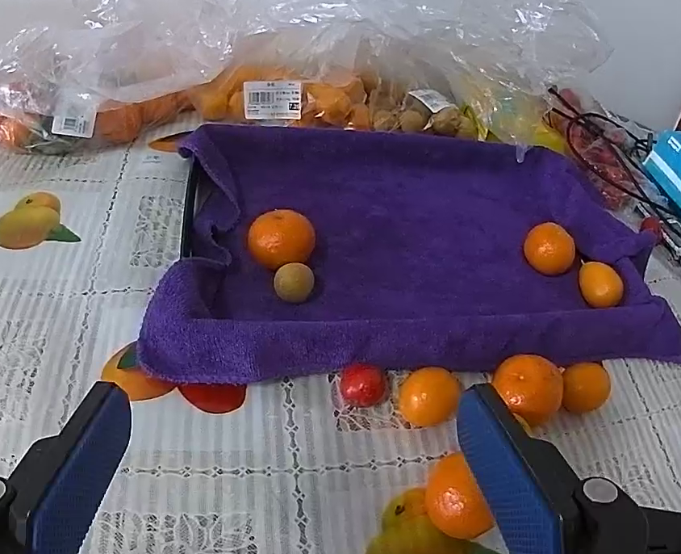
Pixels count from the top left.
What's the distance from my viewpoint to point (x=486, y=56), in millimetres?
Depth: 363 mm.
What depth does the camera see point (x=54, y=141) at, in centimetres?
Point (x=54, y=141) sits about 36.0 cm away.
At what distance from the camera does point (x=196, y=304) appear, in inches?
That's 10.0 in.
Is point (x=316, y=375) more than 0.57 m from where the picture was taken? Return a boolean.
false
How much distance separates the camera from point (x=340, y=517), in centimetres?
22.2 cm or so.
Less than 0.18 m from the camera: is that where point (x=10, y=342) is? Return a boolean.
false
